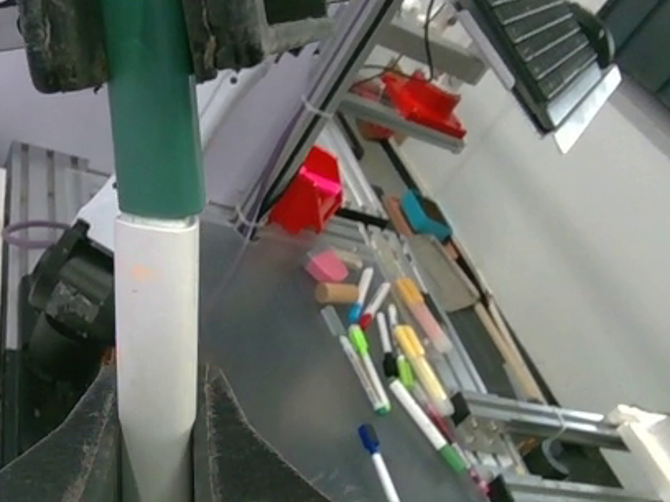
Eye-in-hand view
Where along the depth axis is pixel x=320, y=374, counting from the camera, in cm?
77.3 cm.
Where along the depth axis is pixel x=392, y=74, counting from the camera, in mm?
1569 mm.
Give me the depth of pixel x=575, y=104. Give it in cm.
77.3 cm.
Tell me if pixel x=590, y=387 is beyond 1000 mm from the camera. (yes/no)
Yes.
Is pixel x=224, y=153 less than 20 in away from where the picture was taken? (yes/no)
No.
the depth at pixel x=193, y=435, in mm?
106 mm.
